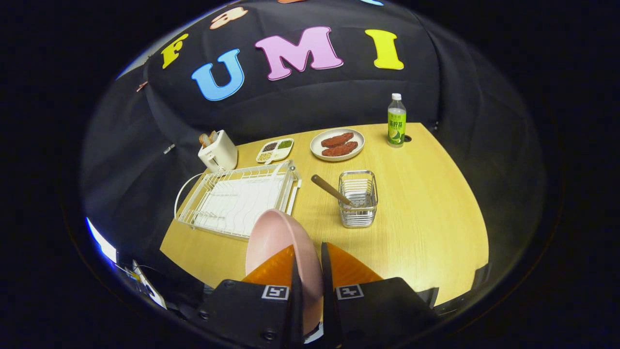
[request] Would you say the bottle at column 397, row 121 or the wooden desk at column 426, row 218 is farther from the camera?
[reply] Probably the bottle.
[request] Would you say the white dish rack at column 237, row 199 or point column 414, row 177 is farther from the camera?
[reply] Probably the white dish rack at column 237, row 199.
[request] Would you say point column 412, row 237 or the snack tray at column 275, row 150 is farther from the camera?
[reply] Probably the snack tray at column 275, row 150.
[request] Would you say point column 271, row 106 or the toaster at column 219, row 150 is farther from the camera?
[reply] Probably point column 271, row 106.
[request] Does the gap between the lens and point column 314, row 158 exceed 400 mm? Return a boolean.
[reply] True
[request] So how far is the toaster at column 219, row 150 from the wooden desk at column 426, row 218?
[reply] Best guess: 28.1 in.
